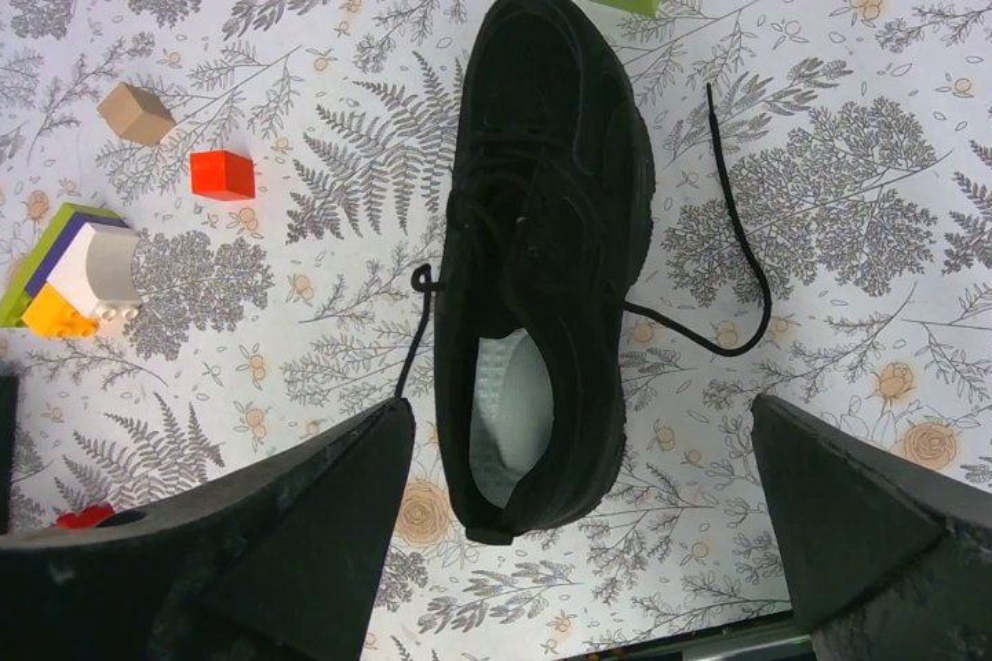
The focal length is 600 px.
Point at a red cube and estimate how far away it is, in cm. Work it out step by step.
Pixel: (219, 168)
Edge pixels: (222, 150), (222, 200)
Span in the image = 200 - 150 = 50 px
Physical span: about 3.0 cm
Distance from the camera = focal length * physical span / span in the image = 600 * 3.0 / 50 = 36.0 cm
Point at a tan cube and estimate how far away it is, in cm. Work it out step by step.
Pixel: (134, 110)
Edge pixels: (118, 134), (156, 96)
Span in the image = sqrt((156 - 118)^2 + (134 - 96)^2) = 54 px
Physical span: about 3.4 cm
Distance from the camera = focal length * physical span / span in the image = 600 * 3.4 / 54 = 37.8 cm
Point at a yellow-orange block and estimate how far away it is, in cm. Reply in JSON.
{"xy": [53, 317], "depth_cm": 37.6}
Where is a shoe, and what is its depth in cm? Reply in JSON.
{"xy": [547, 233], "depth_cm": 26.3}
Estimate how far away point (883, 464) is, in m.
0.098
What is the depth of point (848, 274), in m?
0.327
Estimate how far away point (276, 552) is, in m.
0.085
